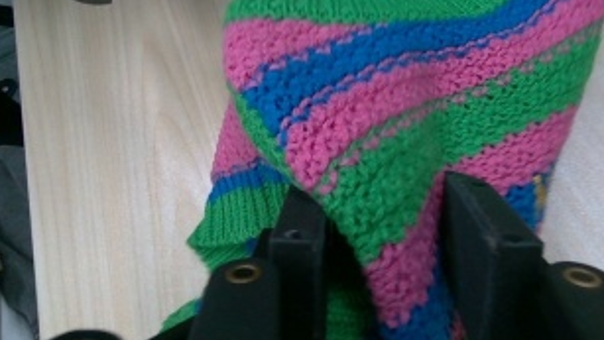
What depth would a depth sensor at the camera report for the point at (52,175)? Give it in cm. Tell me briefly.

Looks like 19.9 centimetres.

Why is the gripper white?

It isn't white; the gripper is black.

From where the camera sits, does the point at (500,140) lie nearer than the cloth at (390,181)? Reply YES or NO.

NO

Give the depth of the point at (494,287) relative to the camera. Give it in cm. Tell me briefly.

6.8 centimetres from the camera.

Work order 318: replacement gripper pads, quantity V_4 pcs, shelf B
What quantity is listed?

V_4 pcs

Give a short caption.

Gripper over striped knitwear

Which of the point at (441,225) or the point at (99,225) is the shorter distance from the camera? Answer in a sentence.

It looks like the point at (441,225) is nearer.

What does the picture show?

A black gripper is at a knitted item with green, pink and blue stripes, lying on a pale wood-look surface.

